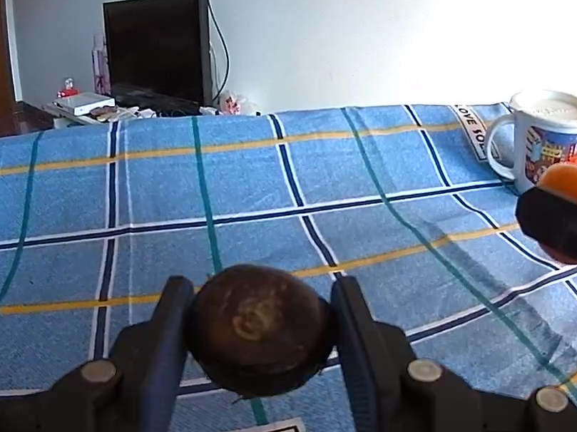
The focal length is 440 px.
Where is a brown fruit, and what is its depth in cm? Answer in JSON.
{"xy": [259, 332], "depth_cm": 9.8}
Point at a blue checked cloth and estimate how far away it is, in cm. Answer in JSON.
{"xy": [30, 245], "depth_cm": 30.7}
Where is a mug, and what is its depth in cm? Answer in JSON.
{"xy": [553, 123], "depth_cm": 33.0}
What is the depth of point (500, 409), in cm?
6.8
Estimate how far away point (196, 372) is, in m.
0.206
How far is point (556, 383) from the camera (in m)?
0.173
